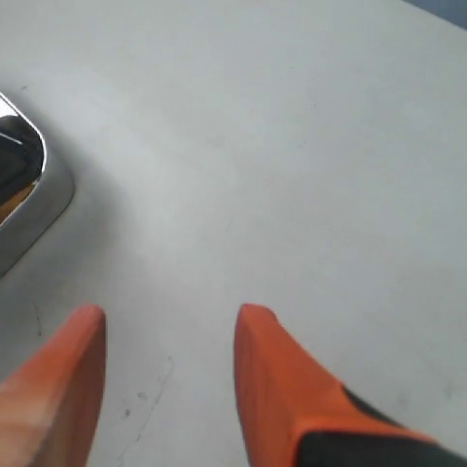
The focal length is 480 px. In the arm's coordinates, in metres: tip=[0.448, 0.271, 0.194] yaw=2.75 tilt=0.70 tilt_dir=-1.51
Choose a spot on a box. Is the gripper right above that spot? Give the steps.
Box: at (33, 227)
Going straight down, the gripper lands at: (281, 343)
Gap right in the picture ≈ -0.188 m
Gap up in the picture ≈ 0.086 m
Picture right, in the arm's axes = (cos(yaw), sin(yaw)) = (cos(2.75), sin(2.75)) = (-0.924, 0.382)
Picture up, in the arm's axes = (-sin(yaw), cos(yaw)) = (-0.382, -0.924)
Move = gap right * picture right + gap up * picture up = -0.188 * (-0.924, 0.382) + 0.086 * (-0.382, -0.924) = (0.141, -0.151) m
Target = tip + move = (0.448, 0.271) + (0.141, -0.151) = (0.589, 0.120) m
Length of the move = sqrt(0.141^2 + (-0.151)^2) = 0.207 m
Lined up (within 0.02 m)? 0.207 >= 0.02, so no
